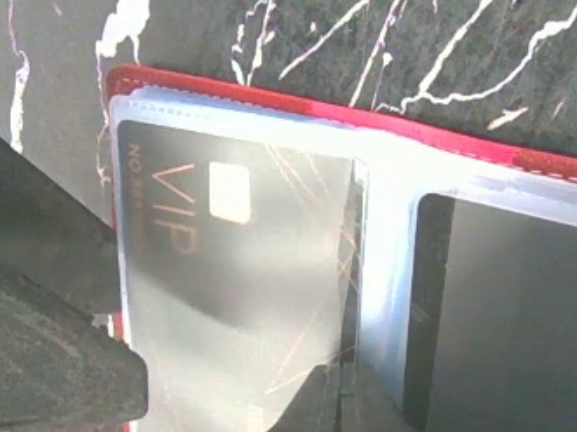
> The spot at pixel (544, 293) — depth? In centimetres, please.
11.0
> 25 centimetres — is the spot at pixel (560, 100) closer than that to the camera?
yes
> Range to the spot at pixel (0, 234)? In centimetres, please.
16.4
> As seen in the photo, which lies farther from the camera: the spot at pixel (67, 35) or the spot at pixel (269, 222)?
spot at pixel (67, 35)
